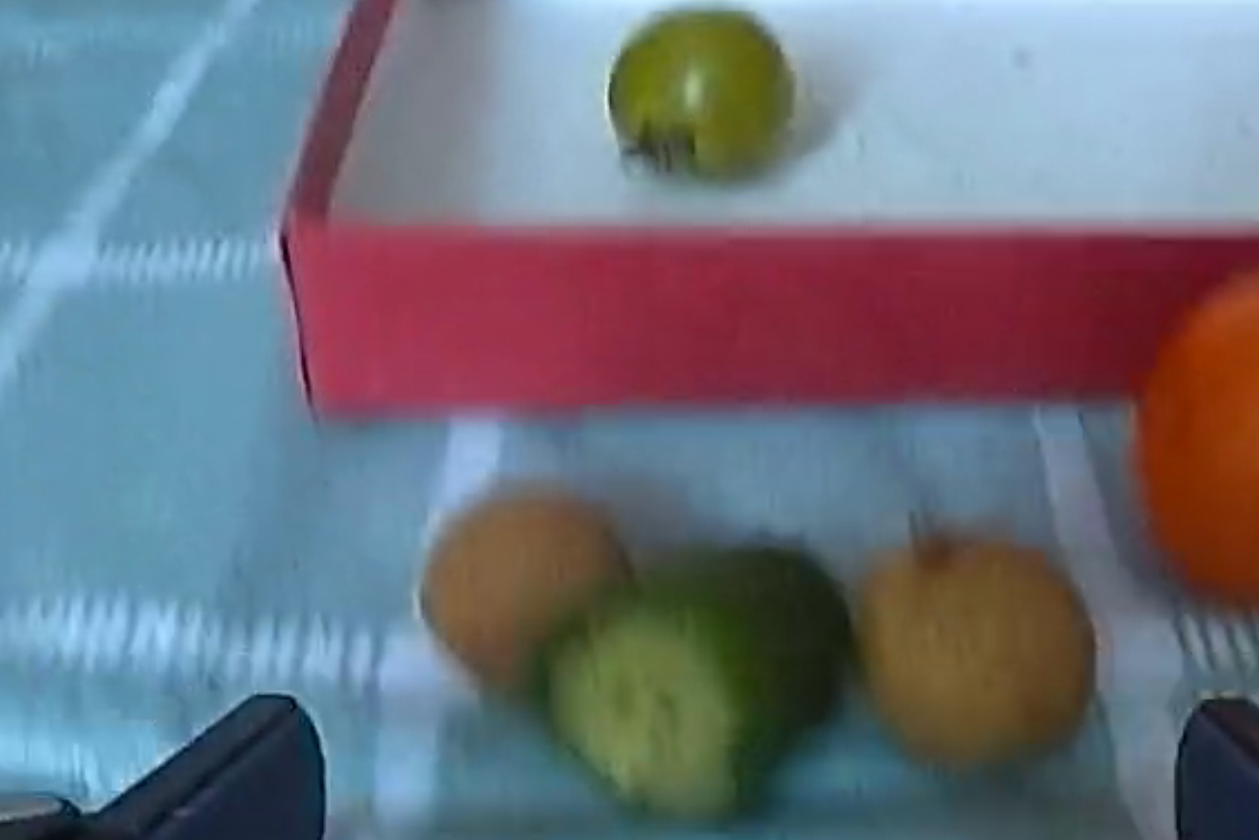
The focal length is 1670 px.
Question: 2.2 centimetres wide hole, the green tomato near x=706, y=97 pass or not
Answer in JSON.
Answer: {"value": false}

